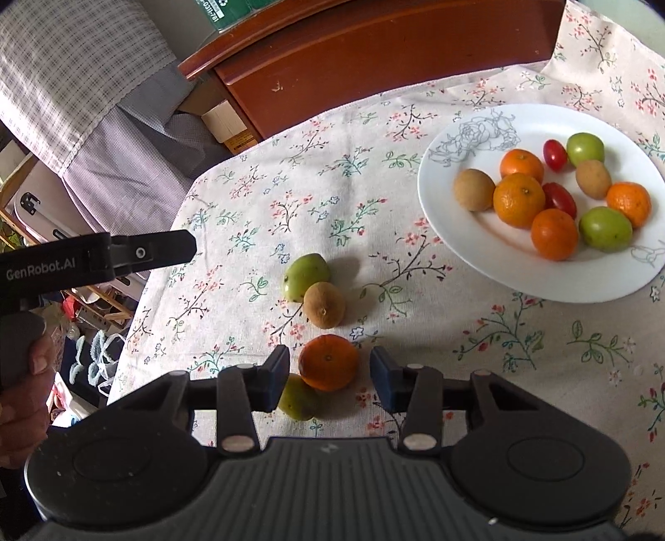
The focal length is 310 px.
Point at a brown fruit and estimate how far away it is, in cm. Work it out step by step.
Position in the image: (324, 305)
Edges: (310, 286), (338, 324)
Span in pixels = sqrt((338 - 310)**2 + (324 - 286)**2) = 47 px
True span ~ 2.9 cm
Depth = focal length * true span / span in pixels = 310 * 2.9 / 47 = 19.1 cm
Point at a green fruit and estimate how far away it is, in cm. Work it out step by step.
Position in the image: (310, 269)
Edges: (283, 293), (324, 260)
Span in pixels = sqrt((324 - 283)**2 + (293 - 260)**2) = 53 px
True span ~ 3.6 cm
Depth = focal length * true span / span in pixels = 310 * 3.6 / 53 = 21.1 cm
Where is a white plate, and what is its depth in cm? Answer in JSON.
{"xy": [476, 141], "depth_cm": 22.1}
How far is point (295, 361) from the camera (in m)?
0.20
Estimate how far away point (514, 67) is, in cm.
24.3
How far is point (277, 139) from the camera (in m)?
0.38
